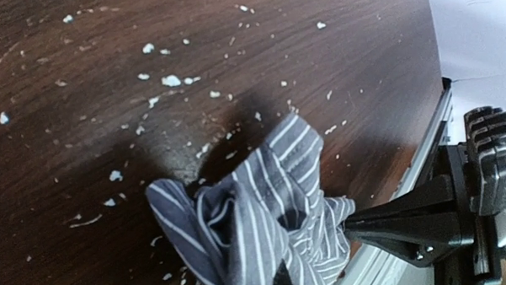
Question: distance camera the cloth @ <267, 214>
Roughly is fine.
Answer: 9 cm.

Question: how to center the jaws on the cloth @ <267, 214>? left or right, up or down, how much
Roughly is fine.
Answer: 1 cm right / 2 cm up.

